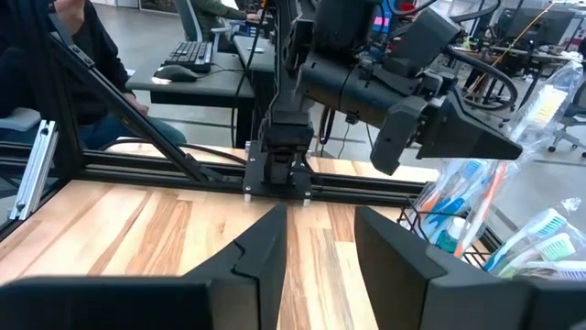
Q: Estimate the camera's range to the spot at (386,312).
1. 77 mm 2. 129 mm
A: 1
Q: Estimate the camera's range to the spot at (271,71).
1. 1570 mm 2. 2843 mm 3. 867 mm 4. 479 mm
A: 3
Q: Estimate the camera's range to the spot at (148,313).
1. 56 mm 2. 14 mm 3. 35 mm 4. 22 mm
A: 3
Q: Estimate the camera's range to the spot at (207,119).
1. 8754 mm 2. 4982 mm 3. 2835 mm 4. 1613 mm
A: 3
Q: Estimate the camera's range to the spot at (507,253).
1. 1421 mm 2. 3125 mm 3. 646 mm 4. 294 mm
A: 4
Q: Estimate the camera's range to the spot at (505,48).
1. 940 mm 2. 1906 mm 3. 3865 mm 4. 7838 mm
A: 3
